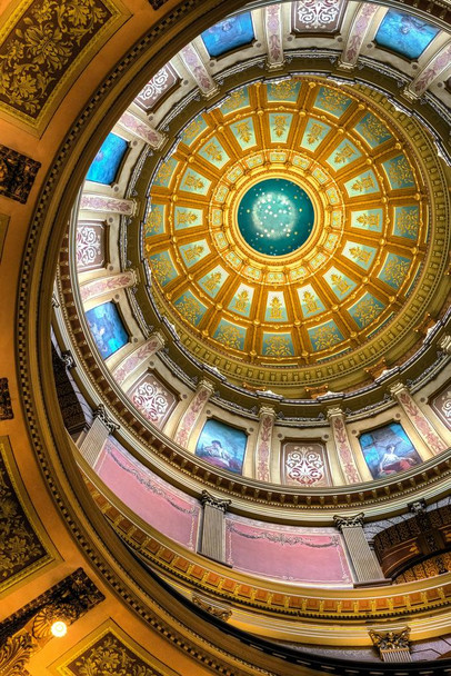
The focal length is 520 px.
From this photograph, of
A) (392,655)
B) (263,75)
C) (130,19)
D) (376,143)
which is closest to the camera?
(130,19)

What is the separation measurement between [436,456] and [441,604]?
5651 mm

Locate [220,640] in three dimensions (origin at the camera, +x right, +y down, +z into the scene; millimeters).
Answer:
(-78, 4702, 8086)

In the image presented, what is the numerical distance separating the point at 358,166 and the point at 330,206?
2.39 meters

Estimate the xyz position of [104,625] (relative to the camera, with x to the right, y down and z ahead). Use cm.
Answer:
(-188, 449, 814)

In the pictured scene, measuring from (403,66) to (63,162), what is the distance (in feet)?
40.0

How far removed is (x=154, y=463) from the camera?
1512 centimetres

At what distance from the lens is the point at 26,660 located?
7.74 m

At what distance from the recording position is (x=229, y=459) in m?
17.9

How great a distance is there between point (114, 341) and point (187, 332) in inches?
233

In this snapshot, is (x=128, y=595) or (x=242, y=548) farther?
(x=242, y=548)

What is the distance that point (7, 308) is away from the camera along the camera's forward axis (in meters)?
8.31

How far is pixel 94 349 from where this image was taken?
50.1 feet

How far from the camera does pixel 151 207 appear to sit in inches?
882

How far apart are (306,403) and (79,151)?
14.6 meters

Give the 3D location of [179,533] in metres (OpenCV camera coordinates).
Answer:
(-1.17, 4.96, 13.25)

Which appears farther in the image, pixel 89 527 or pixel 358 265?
pixel 358 265

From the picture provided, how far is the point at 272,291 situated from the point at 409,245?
7.05 meters

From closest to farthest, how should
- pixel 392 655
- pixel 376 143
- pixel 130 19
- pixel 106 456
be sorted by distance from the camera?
pixel 130 19, pixel 392 655, pixel 106 456, pixel 376 143

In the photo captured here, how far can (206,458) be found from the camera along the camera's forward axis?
1723cm

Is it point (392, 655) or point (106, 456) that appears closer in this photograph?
point (392, 655)

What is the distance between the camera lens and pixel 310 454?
19.0 m

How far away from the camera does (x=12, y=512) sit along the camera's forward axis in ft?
27.2
